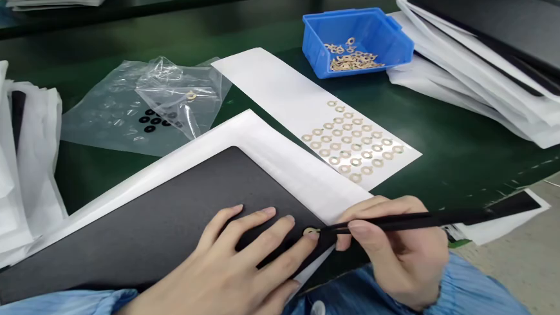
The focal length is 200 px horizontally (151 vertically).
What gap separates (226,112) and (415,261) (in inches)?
10.58

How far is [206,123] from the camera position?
25.5 centimetres

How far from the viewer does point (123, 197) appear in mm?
193

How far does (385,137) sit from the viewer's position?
9.93 inches

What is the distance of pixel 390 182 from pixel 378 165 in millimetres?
27

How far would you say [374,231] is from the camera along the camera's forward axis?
5.56 inches

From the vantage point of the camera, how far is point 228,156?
218 mm

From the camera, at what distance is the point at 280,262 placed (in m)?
0.15

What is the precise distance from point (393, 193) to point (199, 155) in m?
0.21

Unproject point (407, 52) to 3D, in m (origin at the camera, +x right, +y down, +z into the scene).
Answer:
(0.170, -0.185, 0.252)

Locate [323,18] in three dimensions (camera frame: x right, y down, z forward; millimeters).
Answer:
(65, -279, 276)

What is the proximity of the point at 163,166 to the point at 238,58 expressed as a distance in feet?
0.84

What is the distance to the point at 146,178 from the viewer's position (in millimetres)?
200

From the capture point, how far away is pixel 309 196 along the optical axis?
201 millimetres

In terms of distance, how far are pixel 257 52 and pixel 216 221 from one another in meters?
0.34

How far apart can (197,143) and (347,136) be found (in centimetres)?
18.0

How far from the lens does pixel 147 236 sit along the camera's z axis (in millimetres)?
182

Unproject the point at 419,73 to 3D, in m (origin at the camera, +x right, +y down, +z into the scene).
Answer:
(0.194, -0.157, 0.271)
